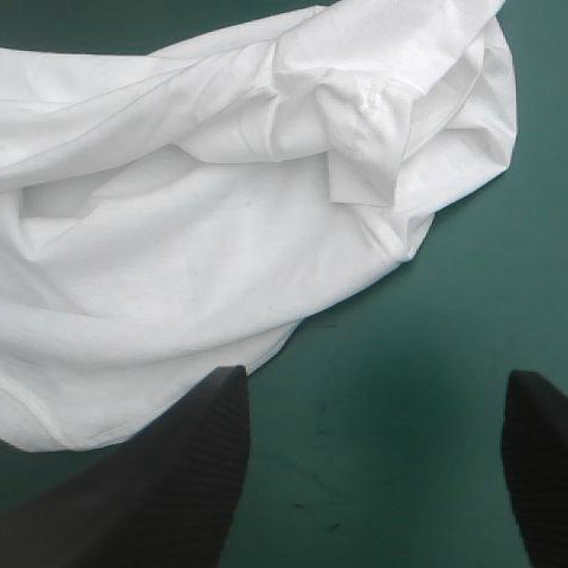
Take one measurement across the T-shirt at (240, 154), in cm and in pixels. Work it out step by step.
Real size ≈ 16.4 cm
Endpoints: (223, 30), (268, 358)
Size in pixels = √((268 − 223)² + (358 − 30)²) = 331 px
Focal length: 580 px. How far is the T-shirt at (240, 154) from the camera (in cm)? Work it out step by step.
Depth = focal length × real size ÷ size in pixels = 580 × 16.4 ÷ 331 = 28.7 cm
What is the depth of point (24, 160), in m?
0.27
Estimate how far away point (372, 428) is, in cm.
28.2
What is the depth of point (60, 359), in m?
0.28
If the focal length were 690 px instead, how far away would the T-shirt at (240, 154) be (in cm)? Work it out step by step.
Depth = focal length × real size ÷ size in pixels = 690 × 16.4 ÷ 331 = 34.2 cm
